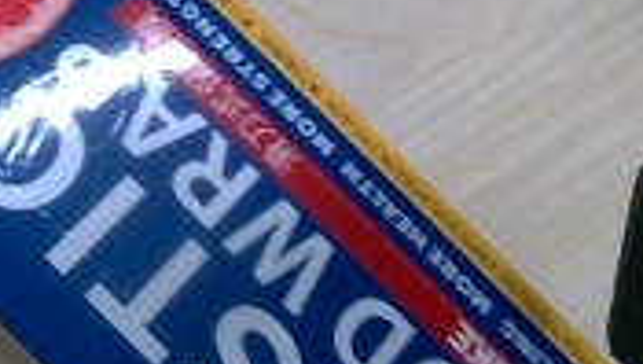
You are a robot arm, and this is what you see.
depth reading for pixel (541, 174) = 187 millimetres
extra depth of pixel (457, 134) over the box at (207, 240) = 87 millimetres
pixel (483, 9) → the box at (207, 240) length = 119 millimetres
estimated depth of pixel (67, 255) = 86 millimetres
